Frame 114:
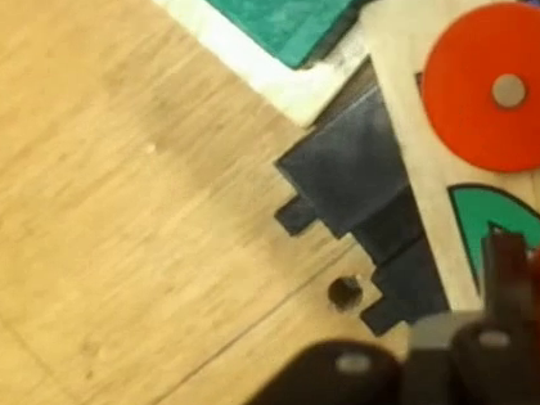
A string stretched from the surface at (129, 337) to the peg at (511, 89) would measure 13.4 centimetres.
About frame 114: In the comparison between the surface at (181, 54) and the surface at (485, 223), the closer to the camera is the surface at (485, 223).
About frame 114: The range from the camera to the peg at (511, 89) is 19.6 centimetres.
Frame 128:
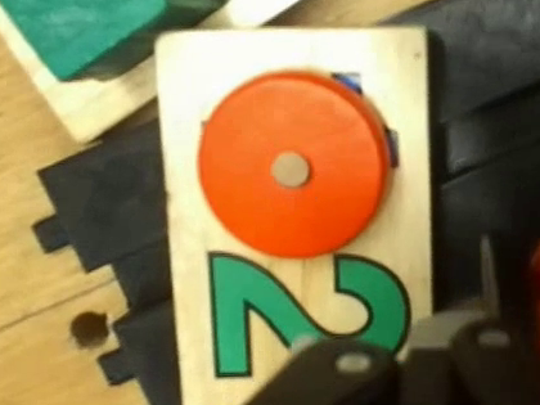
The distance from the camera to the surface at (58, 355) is 24.6 centimetres.
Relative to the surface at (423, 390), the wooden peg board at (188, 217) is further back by 7.8 centimetres.
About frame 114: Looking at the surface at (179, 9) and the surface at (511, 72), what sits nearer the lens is the surface at (511, 72).
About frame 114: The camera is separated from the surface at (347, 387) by 11.4 centimetres.
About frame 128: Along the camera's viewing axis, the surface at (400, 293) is 19.2 centimetres out.
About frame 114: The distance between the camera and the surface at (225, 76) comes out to 25.3 centimetres.
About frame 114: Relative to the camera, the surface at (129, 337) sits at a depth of 27.6 centimetres.
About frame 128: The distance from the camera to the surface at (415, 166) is 18.7 centimetres.
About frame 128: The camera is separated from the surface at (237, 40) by 19.0 centimetres.
